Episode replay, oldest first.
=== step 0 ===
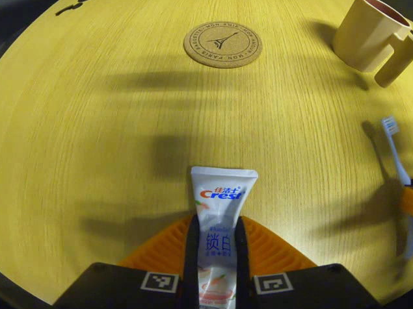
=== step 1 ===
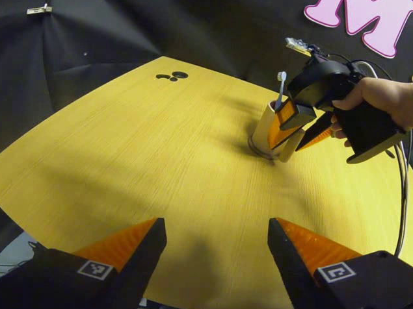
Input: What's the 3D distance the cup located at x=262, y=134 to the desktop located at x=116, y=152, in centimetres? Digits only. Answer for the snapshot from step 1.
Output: 27.4
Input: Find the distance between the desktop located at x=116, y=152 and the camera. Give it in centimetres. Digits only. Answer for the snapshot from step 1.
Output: 33.3
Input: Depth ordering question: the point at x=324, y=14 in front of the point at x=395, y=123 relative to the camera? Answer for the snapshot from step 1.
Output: No.
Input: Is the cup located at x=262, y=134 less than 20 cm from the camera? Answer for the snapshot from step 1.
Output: No.
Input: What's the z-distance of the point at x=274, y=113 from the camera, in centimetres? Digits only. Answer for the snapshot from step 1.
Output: 35.3
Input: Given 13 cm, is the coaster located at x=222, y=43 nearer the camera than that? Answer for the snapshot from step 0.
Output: No.
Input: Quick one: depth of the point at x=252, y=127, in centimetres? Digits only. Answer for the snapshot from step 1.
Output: 49.6
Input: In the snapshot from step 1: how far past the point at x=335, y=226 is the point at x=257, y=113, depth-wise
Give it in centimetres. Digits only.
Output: 24.4
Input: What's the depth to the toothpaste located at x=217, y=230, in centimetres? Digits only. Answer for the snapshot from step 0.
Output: 13.5
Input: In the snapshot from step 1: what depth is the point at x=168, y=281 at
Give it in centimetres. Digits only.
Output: 20.3
